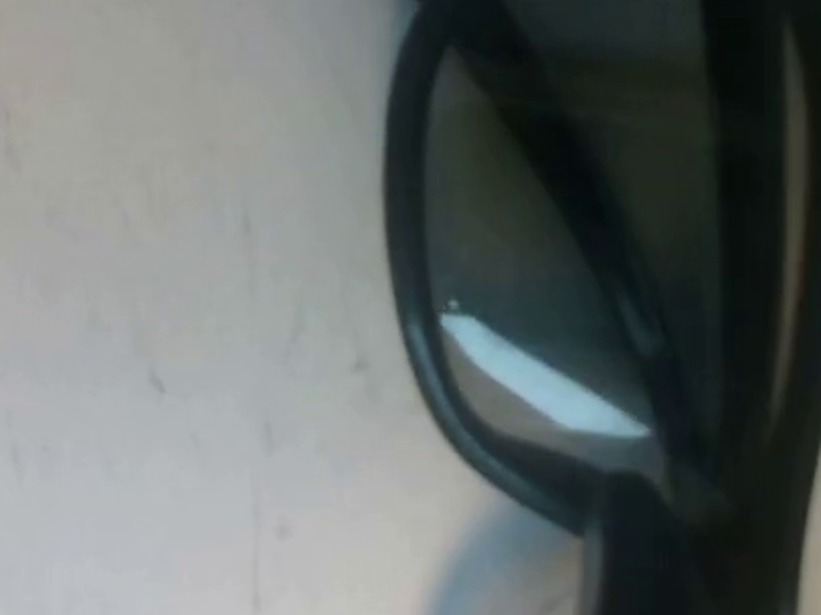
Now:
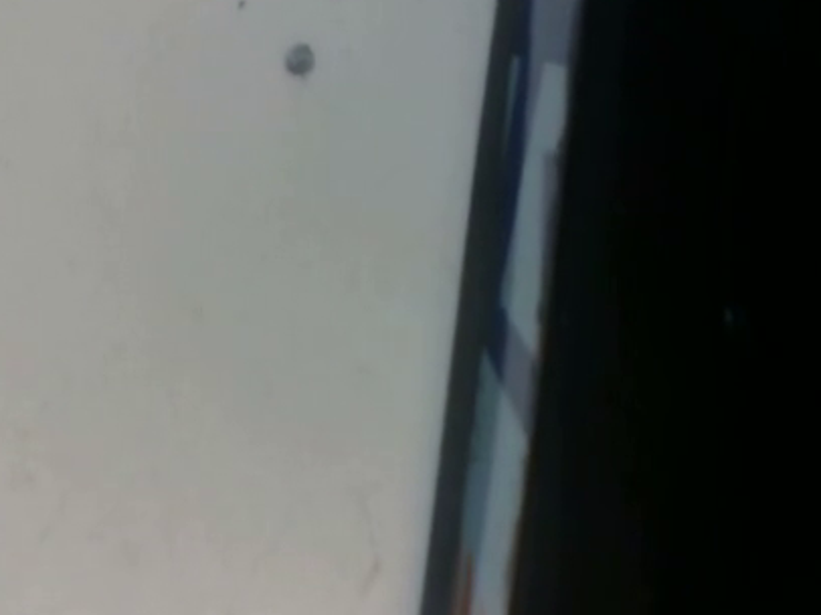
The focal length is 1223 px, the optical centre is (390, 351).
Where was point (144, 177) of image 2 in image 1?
out of view
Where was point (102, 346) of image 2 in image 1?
out of view
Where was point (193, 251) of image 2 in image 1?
out of view
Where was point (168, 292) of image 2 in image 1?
out of view
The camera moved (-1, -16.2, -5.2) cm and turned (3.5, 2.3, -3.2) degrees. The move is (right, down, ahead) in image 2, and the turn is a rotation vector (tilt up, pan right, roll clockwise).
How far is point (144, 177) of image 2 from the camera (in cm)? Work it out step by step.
Match in image 1: out of view, so can't triangulate
Depth by eye: about 14.1 cm
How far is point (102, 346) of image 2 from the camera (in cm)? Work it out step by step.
Match in image 1: out of view, so can't triangulate
Depth by eye: about 14.5 cm
